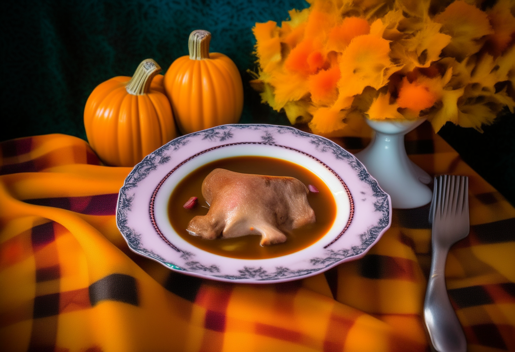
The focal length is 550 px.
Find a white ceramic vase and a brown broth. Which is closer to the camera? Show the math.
White ceramic vase: pixel (396, 164), depth ≈ 58.9 cm
Brown broth: pixel (251, 240), depth ≈ 49.9 cm
Depths: 49.9 < 58.9
Answer: brown broth
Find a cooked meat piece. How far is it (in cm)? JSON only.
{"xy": [252, 207], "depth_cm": 50.5}
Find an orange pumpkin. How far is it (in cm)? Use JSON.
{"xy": [129, 116], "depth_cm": 60.6}
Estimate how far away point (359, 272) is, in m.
0.493
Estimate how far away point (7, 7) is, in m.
0.659
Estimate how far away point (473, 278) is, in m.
0.492
